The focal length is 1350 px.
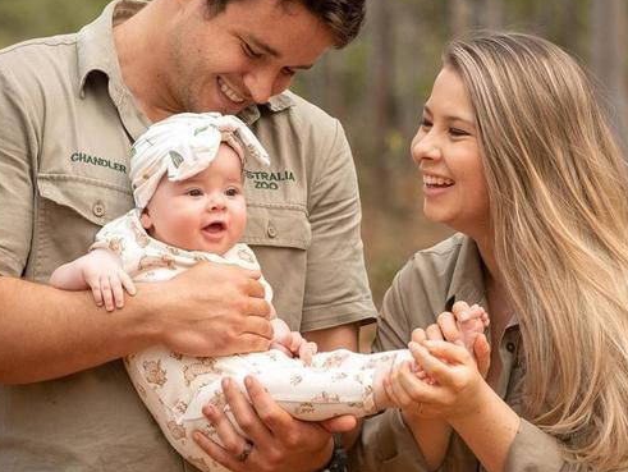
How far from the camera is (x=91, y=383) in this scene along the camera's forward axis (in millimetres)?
3682

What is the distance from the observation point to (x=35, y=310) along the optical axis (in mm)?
3435

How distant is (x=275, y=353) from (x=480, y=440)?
60 cm

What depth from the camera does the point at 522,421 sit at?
368 centimetres

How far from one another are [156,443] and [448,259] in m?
1.18

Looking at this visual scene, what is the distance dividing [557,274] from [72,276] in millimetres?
1383

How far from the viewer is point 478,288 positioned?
4.17 m

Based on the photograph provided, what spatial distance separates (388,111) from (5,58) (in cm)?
2027

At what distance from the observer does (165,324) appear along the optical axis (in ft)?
11.6

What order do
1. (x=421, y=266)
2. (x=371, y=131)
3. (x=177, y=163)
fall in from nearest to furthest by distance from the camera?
1. (x=177, y=163)
2. (x=421, y=266)
3. (x=371, y=131)

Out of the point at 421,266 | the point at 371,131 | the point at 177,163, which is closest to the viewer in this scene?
the point at 177,163

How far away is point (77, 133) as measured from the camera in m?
3.72

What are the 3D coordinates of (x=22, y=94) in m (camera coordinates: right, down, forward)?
(-0.78, -0.38, 3.60)

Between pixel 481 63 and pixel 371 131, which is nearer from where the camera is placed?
pixel 481 63

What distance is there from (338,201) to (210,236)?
1.99 feet

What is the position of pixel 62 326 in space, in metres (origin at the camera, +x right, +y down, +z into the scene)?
(-0.64, 0.23, 3.44)

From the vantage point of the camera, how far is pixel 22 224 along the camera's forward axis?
356cm

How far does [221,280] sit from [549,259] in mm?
970

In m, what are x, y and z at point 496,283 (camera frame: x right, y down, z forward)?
(0.57, 0.15, 4.23)

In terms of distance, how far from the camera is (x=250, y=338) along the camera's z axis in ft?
11.9

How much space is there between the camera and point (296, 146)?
4.11m

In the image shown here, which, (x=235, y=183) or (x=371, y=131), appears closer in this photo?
(x=235, y=183)
